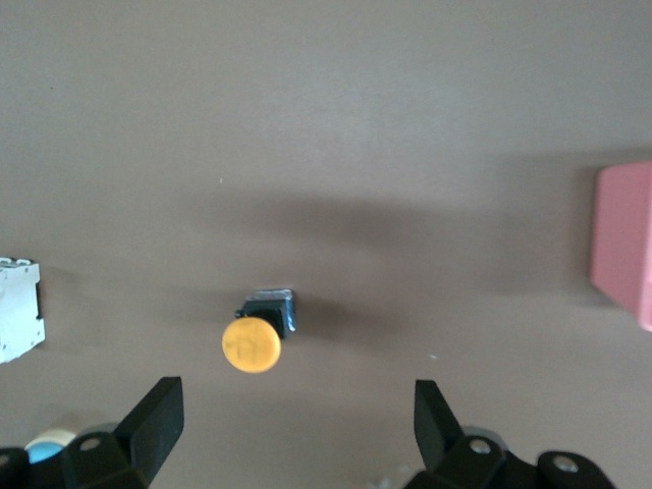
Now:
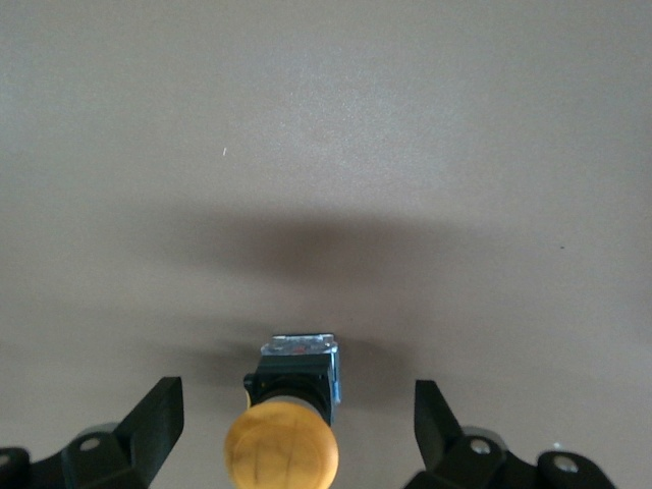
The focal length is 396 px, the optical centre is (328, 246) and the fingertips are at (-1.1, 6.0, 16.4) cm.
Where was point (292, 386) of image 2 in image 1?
[261, 315]
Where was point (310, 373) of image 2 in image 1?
[272, 309]
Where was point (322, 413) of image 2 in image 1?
[276, 329]
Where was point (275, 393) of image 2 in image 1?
[251, 317]
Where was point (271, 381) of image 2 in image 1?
[250, 313]
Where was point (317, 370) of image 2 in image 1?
[276, 307]
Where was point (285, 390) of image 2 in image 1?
[257, 316]
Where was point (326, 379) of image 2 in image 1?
[280, 312]
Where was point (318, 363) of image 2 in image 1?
[277, 304]
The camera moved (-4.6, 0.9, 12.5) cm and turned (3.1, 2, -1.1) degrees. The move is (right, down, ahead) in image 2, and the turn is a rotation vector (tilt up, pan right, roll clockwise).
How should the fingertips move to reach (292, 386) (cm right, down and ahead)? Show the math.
Match in image 1: (261, 315)
Lens distortion: small
Corrected for the turn = (261, 315) rotated by (-3.1, -2, 1.1) degrees = (244, 336)
Shift in y = 336 − 386 = -50 px
Pixels from centre = 336 − 246 = 90 px
Depth = (focal length × move down − pixels from centre × move ahead) / shift = (396 × 0.9 − 90 × 12.5) / (-50) = (356.4 − 1125) / (-50) = -768.6 / (-50) = 15.4 cm
Right of the camera = (x − centre x) × depth / focal length = (292 − 328) × 15.4 / 396 = -1.4 cm
Down from the camera = (y − centre y) × depth / focal length = (386 − 246) × 15.4 / 396 = 5.4 cm
Offset = (right, down, depth) − fingertips = (-1.4, 5.4, 15.4) − (-1.1, 6.0, 16.4) = (-0.3, -0.6, -1.0) cm
Between the fingers? yes
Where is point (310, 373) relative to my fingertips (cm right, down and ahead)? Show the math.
Match in image 1: (272, 309)
Lens distortion: small
Corrected for the turn = (272, 309) rotated by (-3.1, -2, 1.1) degrees = (256, 330)
Shift in x = 256 − 310 = -54 px
Pixels from centre = 256 − 328 = -72 px
Depth = (focal length × move right − pixels from centre × move ahead) / shift = (396 × (-4.6) − (-72) × 12.5) / (-54) = (-1821.6 − (-900)) / (-54) = -921.6 / (-54) = 17.1 cm
Right of the camera = (x − centre x) × depth / focal length = (310 − 328) × 17.1 / 396 = -0.8 cm
Down from the camera = (y − centre y) × depth / focal length = (373 − 246) × 17.1 / 396 = 5.5 cm
Offset = (right, down, depth) − fingertips = (-0.8, 5.5, 17.1) − (-1.1, 6.0, 16.4) = (0.3, -0.5, 0.7) cm
Between the fingers? maybe
